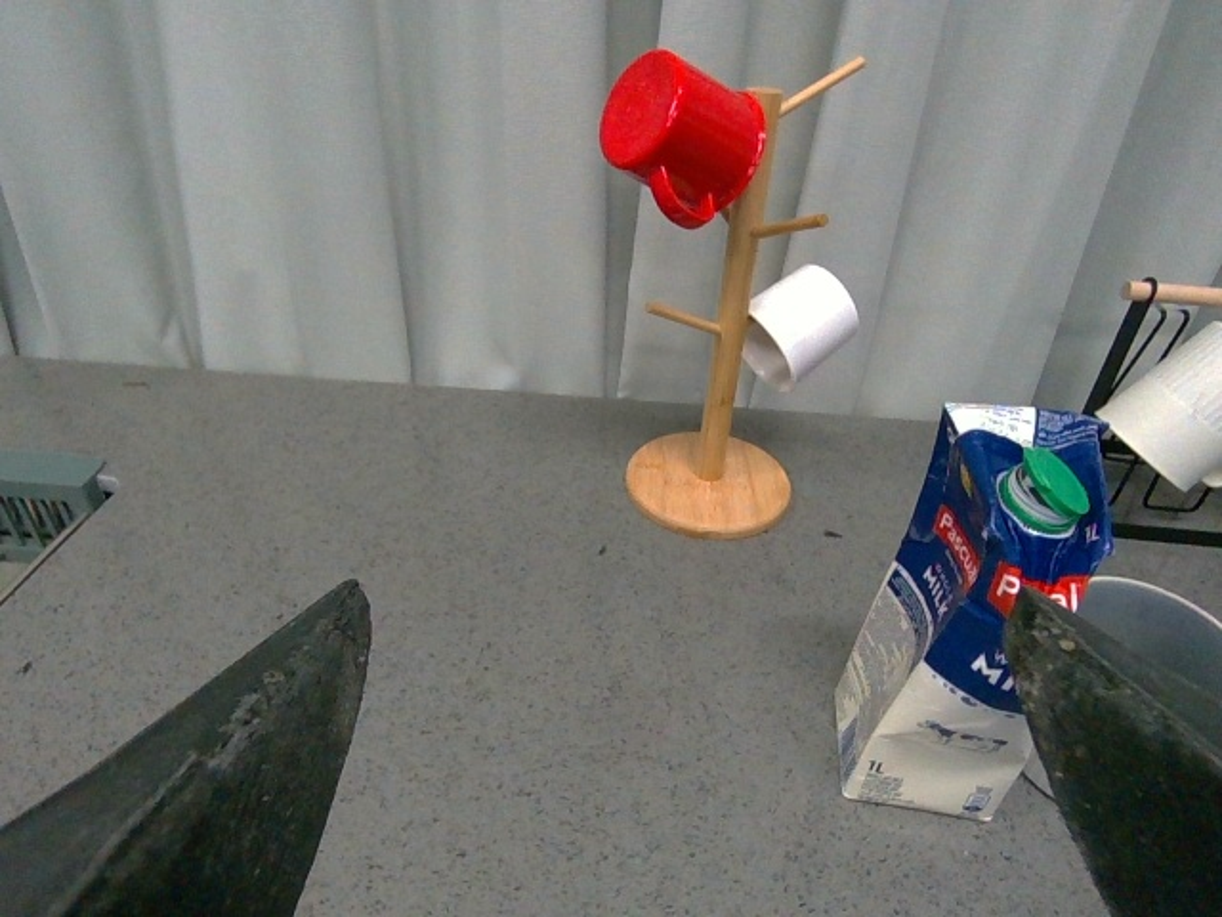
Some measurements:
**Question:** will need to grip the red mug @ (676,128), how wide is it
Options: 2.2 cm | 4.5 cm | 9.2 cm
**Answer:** 9.2 cm

